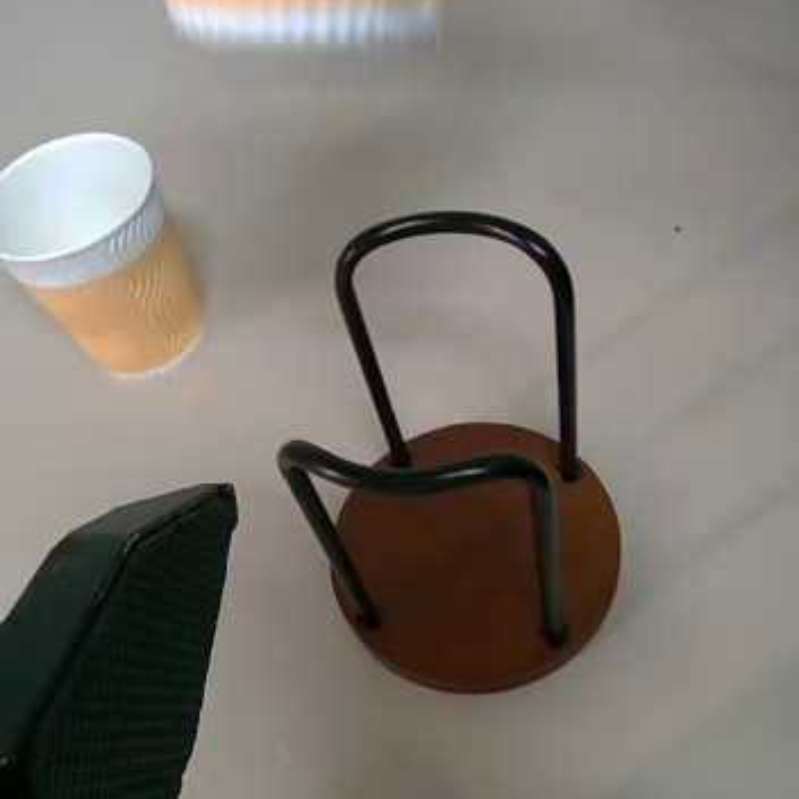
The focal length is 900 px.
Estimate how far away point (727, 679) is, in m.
0.291
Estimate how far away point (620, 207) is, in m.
0.403
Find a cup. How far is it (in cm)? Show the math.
Position in the image: (76, 221)
Opposite edges: (21, 157), (199, 335)
Size in the image = sqrt((199 - 21)^2 + (335 - 157)^2) = 252 px
Physical size: about 10.0 cm
Distance = focal length * physical size / size in the image = 900 * 10.0 / 252 = 35.7 cm
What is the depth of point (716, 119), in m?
0.424
